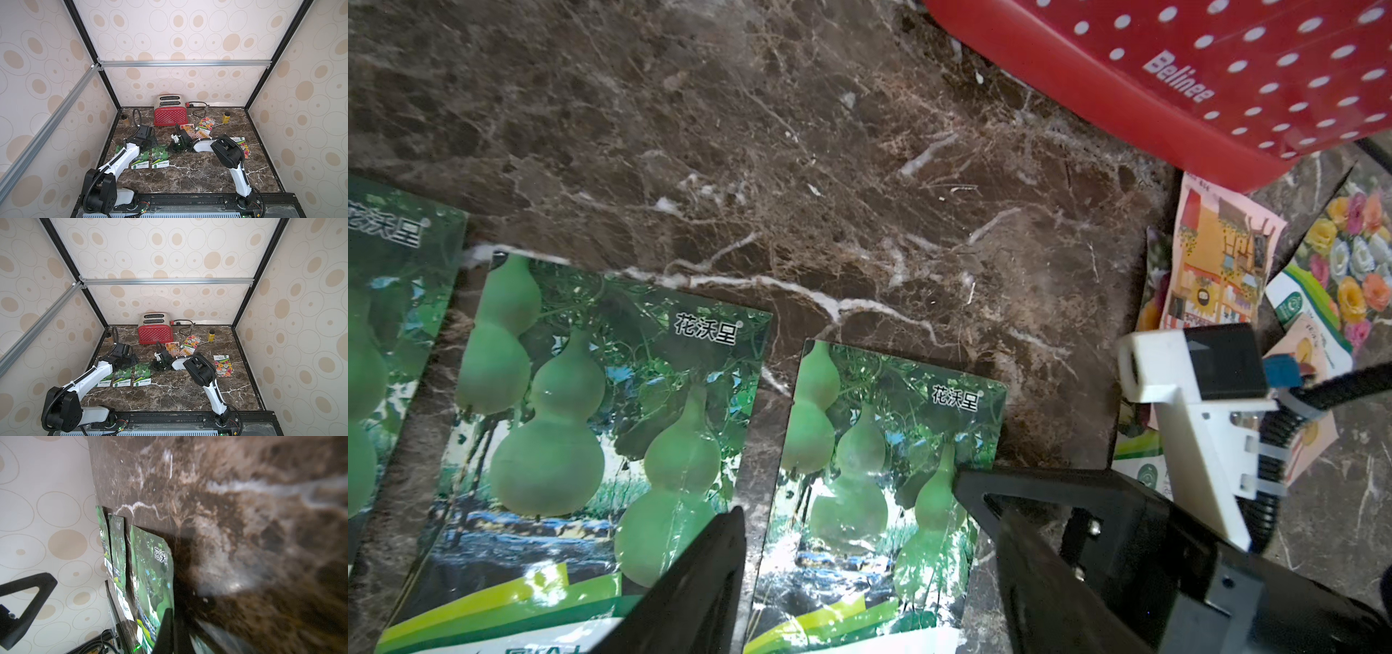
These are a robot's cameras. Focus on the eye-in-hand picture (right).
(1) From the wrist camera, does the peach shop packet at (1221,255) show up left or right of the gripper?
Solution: Right
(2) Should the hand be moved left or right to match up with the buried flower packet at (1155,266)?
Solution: Right
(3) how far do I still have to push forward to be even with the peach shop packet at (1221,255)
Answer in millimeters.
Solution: 191 millimeters
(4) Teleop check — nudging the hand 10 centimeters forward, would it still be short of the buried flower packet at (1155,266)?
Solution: Yes
